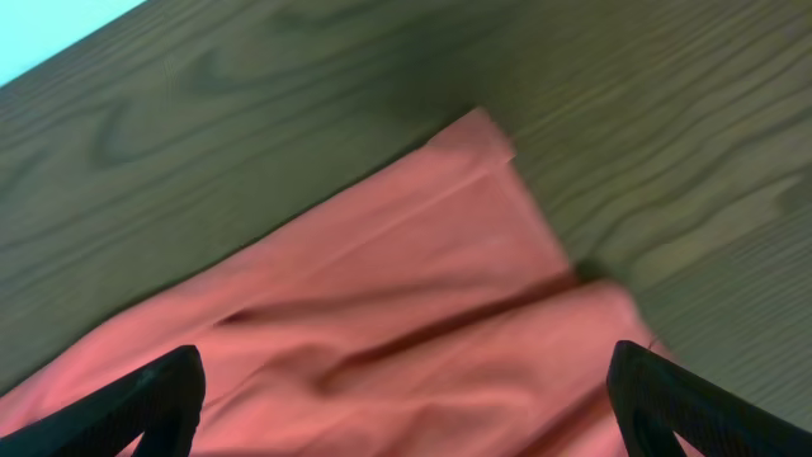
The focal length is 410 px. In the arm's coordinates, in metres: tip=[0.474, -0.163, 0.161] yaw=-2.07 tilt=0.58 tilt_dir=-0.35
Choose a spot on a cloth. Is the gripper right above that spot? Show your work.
Cloth: pixel (401, 331)
Spot straight below the gripper: (429, 320)
Error right in the image ≈ -0.018 m
Error up in the image ≈ -0.007 m
Image right, in the arm's axes = (cos(yaw), sin(yaw)) = (cos(-2.07), sin(-2.07)) = (-0.479, -0.878)
Image up, in the arm's axes = (-sin(yaw), cos(yaw)) = (0.878, -0.479)
Move = error right × image right + error up × image up = -0.018 × (-0.479, -0.878) + (-0.007) × (0.878, -0.479) = (0.002, 0.019) m
Target = tip + move = (0.474, -0.163) + (0.002, 0.019) = (0.476, -0.144) m
Distance to move = √(0.002² + 0.019²) = 0.019 m
Lined up (within 0.02 m)? 0.019 < 0.02, so yes
